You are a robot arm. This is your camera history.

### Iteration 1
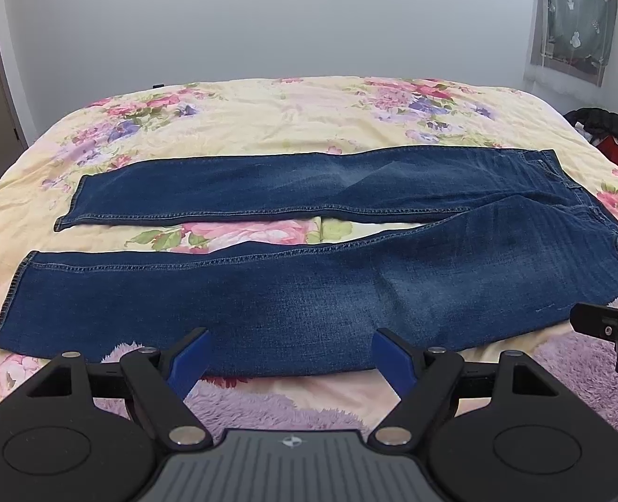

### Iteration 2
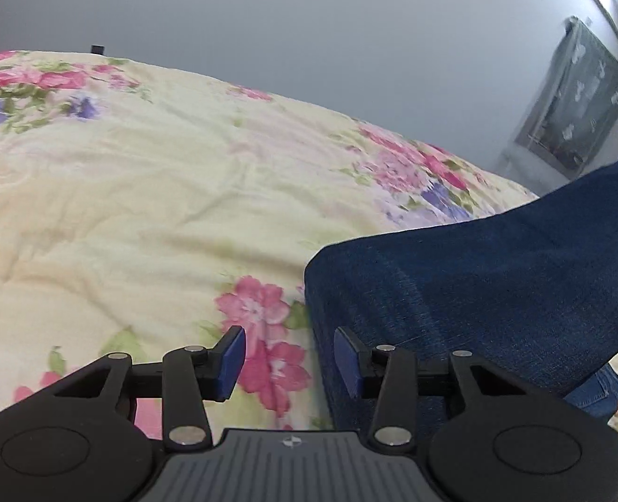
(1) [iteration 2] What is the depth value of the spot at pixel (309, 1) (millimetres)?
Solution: around 1384 mm

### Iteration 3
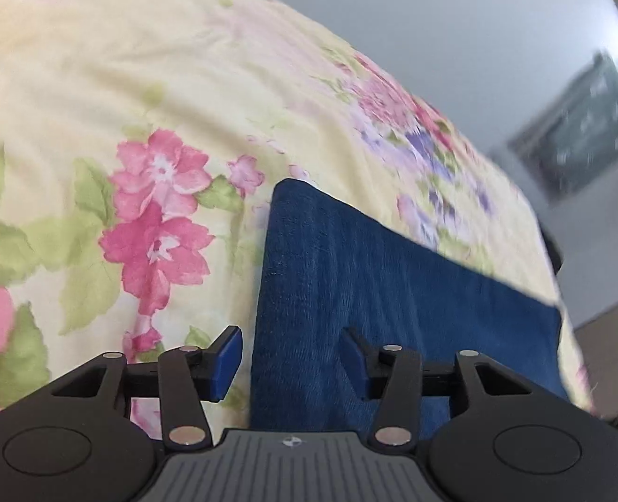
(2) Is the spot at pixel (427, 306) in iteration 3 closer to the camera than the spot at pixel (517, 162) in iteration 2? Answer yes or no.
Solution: yes
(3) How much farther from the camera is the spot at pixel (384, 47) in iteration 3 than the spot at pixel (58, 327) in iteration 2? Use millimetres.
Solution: 1323 mm
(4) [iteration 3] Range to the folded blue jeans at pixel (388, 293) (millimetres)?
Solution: around 274 mm
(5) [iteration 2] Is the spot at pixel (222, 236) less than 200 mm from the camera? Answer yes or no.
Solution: no
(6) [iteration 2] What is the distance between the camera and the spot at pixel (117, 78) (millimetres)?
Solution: around 553 mm
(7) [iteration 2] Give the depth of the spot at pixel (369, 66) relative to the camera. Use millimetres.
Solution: around 1619 mm
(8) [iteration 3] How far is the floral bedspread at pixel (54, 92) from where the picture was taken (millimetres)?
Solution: around 173 mm
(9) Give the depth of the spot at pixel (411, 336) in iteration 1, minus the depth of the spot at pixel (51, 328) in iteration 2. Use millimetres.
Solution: 127 mm
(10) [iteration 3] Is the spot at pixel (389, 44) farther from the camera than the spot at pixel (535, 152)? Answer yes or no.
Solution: no
